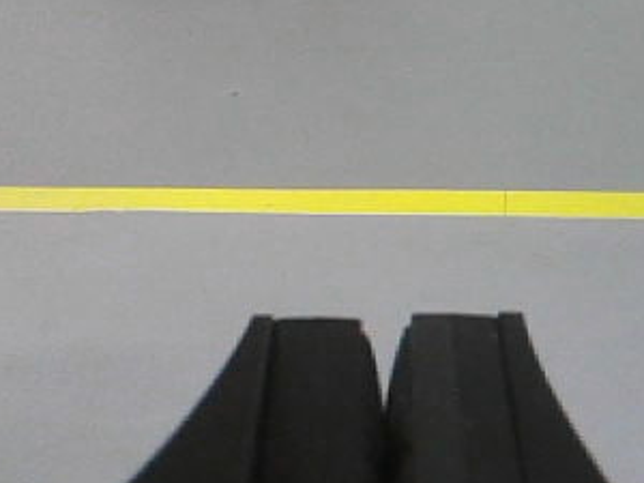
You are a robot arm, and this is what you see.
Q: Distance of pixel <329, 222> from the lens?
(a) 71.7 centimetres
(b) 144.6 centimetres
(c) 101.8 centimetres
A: b
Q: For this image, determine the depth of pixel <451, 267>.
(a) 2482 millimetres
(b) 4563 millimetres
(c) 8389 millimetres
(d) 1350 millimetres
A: d
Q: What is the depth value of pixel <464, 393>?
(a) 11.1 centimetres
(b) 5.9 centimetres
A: a
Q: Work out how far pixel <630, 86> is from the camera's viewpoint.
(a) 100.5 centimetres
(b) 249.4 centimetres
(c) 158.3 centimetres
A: c
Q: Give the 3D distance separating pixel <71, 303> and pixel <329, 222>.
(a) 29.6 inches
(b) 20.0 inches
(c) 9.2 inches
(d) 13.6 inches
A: d
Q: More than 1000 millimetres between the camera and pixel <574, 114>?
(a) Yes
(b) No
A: a
